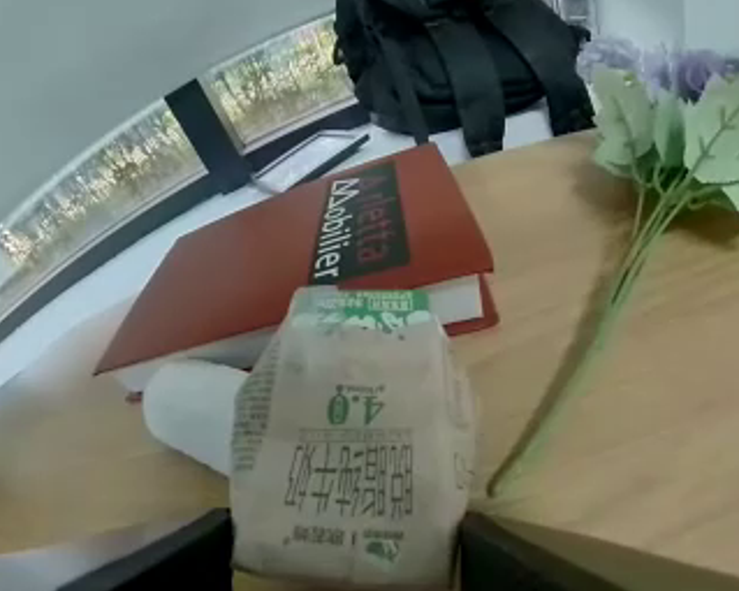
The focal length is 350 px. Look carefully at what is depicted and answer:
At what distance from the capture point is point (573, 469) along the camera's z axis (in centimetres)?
10.3

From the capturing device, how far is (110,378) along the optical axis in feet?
0.798

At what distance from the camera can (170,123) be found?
679 mm

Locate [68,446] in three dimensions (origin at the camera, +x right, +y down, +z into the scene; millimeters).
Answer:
(-232, 108, 198)

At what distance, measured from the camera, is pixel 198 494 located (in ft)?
0.456

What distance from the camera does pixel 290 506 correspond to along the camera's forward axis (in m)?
0.094

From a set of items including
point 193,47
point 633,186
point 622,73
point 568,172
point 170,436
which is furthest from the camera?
point 193,47

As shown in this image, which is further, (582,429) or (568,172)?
(568,172)

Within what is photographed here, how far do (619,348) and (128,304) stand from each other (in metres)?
0.427

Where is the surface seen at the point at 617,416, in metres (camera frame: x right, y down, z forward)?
(0.094, 0.042, 0.111)

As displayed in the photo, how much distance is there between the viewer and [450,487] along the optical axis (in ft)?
0.318

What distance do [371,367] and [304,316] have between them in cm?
3.5

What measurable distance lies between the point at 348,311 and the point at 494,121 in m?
0.501

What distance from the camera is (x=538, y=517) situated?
0.312ft

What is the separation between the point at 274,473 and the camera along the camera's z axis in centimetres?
10.1

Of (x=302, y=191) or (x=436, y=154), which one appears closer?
(x=436, y=154)

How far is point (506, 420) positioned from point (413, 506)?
2.28 inches

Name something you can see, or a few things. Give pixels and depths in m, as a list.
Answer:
- wrapper (353, 441): 0.095 m
